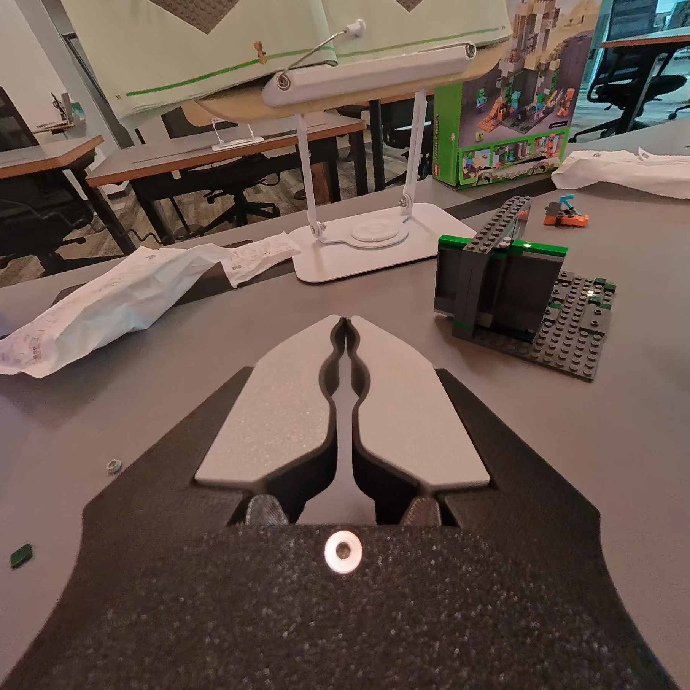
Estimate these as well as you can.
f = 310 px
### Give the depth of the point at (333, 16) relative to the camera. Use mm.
256 mm

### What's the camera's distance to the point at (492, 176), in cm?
49.5 cm

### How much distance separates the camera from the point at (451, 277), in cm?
23.9 cm

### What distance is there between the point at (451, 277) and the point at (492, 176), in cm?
37.5 cm

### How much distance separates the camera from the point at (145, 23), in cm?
22.3 cm

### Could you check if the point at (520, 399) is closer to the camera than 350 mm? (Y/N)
Y

